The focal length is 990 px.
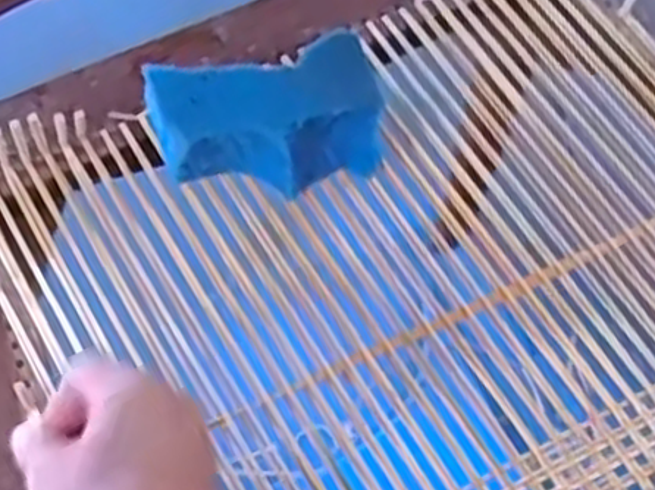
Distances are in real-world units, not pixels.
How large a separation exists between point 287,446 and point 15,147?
0.245 metres

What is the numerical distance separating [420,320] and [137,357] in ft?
0.522

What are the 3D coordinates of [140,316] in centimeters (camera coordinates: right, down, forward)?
(-10.5, 4.0, 55.0)

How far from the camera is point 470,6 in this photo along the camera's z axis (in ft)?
2.220

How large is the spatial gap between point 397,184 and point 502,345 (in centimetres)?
11.8

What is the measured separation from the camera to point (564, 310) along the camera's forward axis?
56.8 cm

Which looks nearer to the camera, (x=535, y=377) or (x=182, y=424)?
(x=182, y=424)

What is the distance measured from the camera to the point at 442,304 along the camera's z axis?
0.565 meters

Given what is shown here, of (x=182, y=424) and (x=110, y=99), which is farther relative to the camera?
(x=110, y=99)

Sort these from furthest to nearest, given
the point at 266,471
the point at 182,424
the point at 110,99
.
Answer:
the point at 110,99, the point at 266,471, the point at 182,424

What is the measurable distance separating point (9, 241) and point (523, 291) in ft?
0.977

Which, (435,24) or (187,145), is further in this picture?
(435,24)

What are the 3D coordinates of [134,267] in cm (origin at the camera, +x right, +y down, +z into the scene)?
(-11.1, 1.3, 56.6)

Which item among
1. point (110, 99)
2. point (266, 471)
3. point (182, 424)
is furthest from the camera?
point (110, 99)

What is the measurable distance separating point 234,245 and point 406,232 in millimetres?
101

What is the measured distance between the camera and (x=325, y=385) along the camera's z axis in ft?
1.753

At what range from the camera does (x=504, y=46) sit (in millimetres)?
667

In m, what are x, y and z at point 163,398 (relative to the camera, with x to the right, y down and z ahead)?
(-0.073, 0.068, 0.432)

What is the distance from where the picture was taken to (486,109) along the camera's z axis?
2.097 ft

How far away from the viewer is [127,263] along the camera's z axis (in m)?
0.566

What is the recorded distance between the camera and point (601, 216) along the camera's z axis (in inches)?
23.75

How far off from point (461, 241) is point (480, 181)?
44 mm

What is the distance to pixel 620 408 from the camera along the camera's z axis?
0.541 meters
